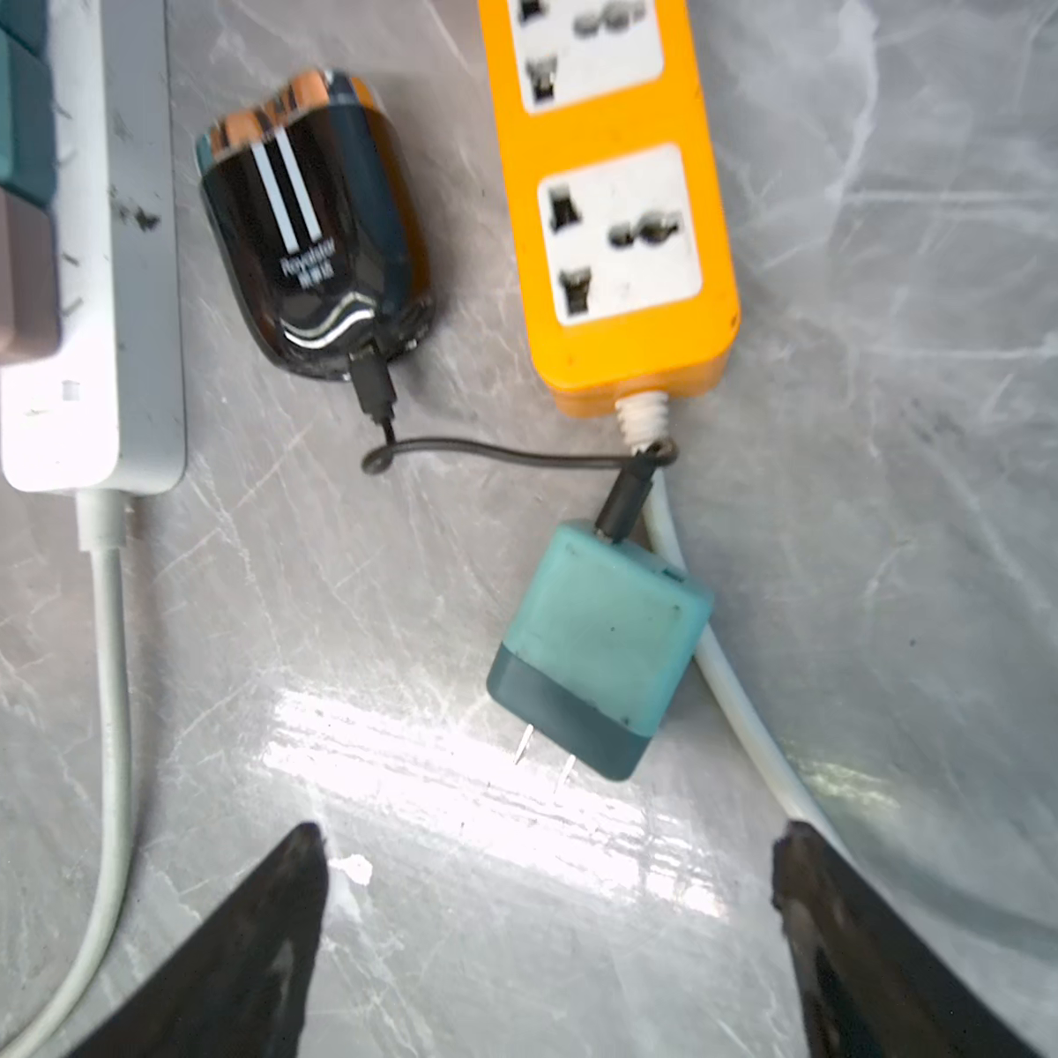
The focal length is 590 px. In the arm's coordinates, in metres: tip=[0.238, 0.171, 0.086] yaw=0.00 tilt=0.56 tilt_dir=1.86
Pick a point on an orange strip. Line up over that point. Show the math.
Orange strip: at (617, 210)
Spot straight below the gripper: (586, 767)
Error right in the picture ≈ 0.007 m
Error up in the picture ≈ 0.121 m
Picture right, in the arm's axes = (cos(yaw), sin(yaw)) = (cos(0.00), sin(0.00)) = (1.000, 0.000)
Picture up, in the arm's axes = (-sin(yaw), cos(yaw)) = (0.000, 1.000)
Move = error right · picture right + error up · picture up = 0.007 · (1.000, 0.000) + 0.121 · (0.000, 1.000) = (0.007, 0.121) m
New position = tip + move = (0.238, 0.171) + (0.007, 0.121) = (0.245, 0.292) m
Length of the move = √(0.007² + 0.121²) = 0.121 m
Lined up before the move (within 0.02 m)? 0.121 ≥ 0.02, so no
